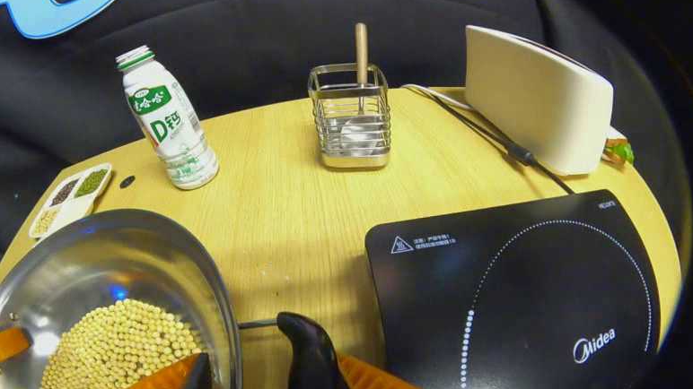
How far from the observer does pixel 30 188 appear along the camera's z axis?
0.41 metres

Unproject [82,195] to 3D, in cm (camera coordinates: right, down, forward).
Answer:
(-38.7, -1.4, 29.7)

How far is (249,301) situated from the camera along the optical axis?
0.19 metres

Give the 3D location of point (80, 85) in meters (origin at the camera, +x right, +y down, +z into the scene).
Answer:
(-0.527, -0.308, 0.378)

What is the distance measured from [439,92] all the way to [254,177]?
0.38m

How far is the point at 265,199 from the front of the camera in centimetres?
28.4

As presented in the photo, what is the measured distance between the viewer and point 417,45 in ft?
1.88

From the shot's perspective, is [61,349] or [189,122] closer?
[61,349]

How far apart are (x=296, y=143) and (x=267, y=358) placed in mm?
285

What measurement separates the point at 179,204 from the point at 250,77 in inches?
14.62

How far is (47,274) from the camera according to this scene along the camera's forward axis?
0.14 m

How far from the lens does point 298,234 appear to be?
0.802 ft

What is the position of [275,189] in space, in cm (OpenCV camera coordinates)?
(-7.4, -0.6, 29.4)

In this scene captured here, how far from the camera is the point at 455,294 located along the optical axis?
0.476ft

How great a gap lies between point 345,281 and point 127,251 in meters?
0.17

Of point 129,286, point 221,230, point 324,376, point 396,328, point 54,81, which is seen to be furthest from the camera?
point 54,81

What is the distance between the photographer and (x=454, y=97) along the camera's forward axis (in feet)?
1.52

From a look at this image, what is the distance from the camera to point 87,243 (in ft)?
0.52

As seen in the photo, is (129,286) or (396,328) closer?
(396,328)

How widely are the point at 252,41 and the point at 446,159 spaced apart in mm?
435

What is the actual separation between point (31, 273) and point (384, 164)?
375 mm

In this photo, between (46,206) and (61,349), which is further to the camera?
(46,206)

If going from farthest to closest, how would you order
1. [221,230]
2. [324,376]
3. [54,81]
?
[54,81] → [221,230] → [324,376]
